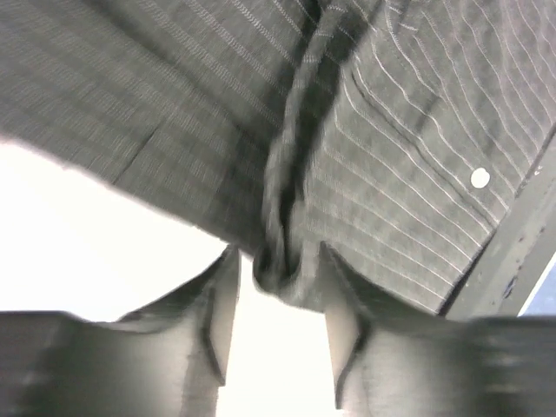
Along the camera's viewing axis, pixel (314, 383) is 26 cm out.
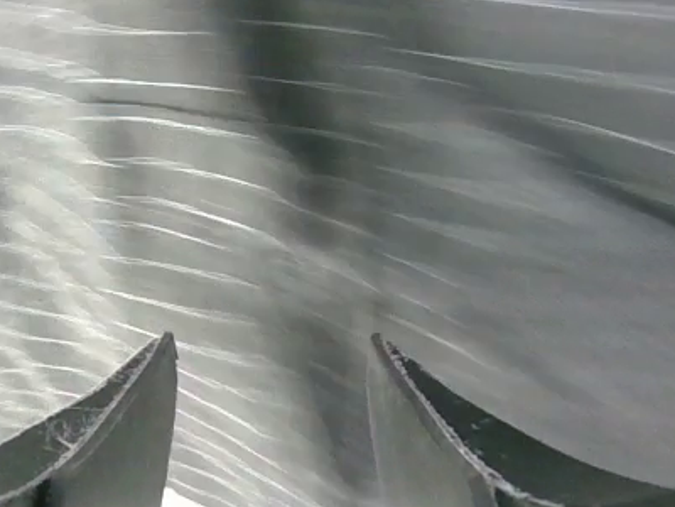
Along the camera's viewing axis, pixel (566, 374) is 16 cm out.
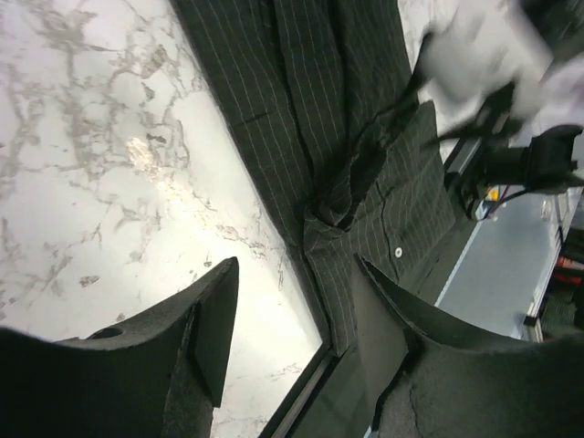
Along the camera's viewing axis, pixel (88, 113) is 21 cm out.
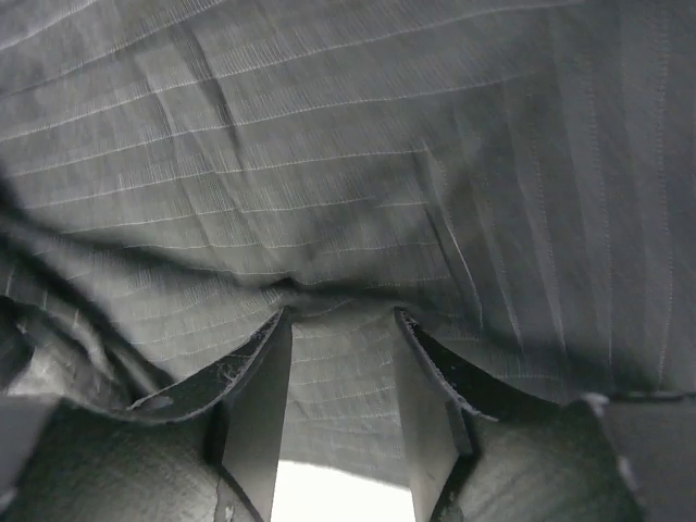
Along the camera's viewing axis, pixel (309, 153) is 12 cm out.
